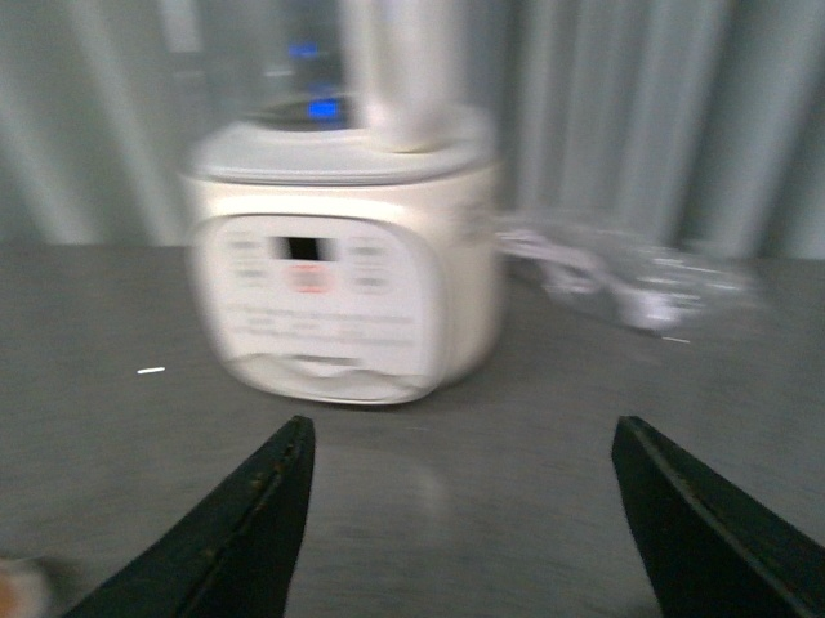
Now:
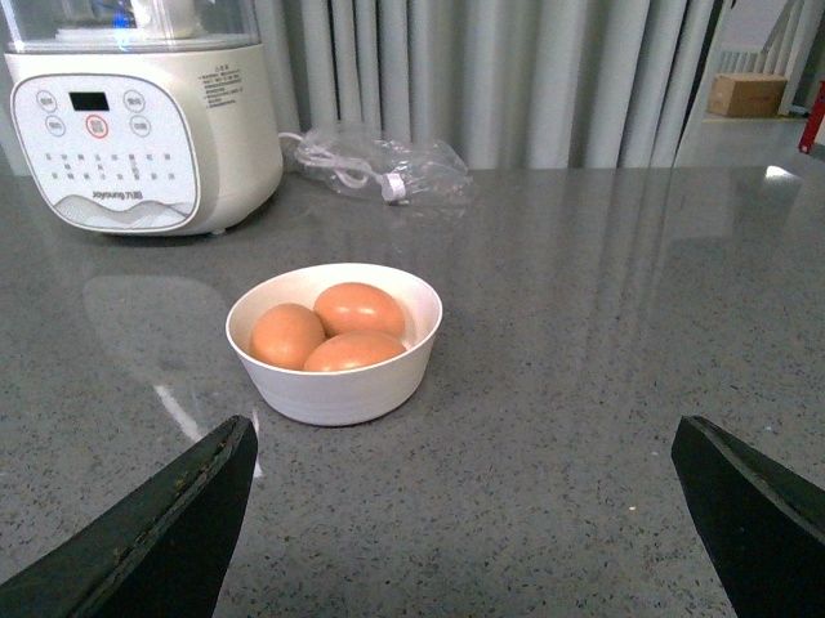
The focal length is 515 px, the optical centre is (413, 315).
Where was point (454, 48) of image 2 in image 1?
[722, 97]
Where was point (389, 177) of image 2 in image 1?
[648, 296]
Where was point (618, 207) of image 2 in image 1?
out of view
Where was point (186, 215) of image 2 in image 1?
[410, 388]
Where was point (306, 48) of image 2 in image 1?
[524, 105]
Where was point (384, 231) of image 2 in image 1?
[663, 393]
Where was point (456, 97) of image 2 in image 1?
[711, 159]
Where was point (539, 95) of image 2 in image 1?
out of view
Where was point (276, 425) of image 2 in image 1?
out of view
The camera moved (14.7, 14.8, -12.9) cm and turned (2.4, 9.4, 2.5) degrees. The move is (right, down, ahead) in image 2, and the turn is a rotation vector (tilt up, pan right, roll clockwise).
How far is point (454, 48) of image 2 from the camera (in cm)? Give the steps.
Same point in image 1: (722, 97)
Lens distortion: small
Without the rotation = (722, 97) rotated by (-2.4, -9.4, -2.5) degrees = (605, 127)
Parallax in x = 605 - 454 = 151 px
Pixels from centre = 605 - 413 = 192 px
Depth = (focal length * move right - pixels from centre * move ahead) / parallax = (515 * 14.7 - 192 * (-12.9)) / 151 = (7570.5 - (-2476.8)) / 151 = 10047.3 / 151 = 66.5 cm
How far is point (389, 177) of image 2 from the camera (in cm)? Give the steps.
Same point in image 1: (648, 296)
Lens distortion: small
Without the rotation = (648, 296) rotated by (-2.4, -9.4, -2.5) degrees = (552, 310)
Parallax in x = 552 - 389 = 163 px
Pixels from centre = 552 - 413 = 139 px
Depth = (focal length * move right - pixels from centre * move ahead) / parallax = (515 * 14.7 - 139 * (-12.9)) / 163 = (7570.5 - (-1793.1)) / 163 = 9363.6 / 163 = 57.4 cm
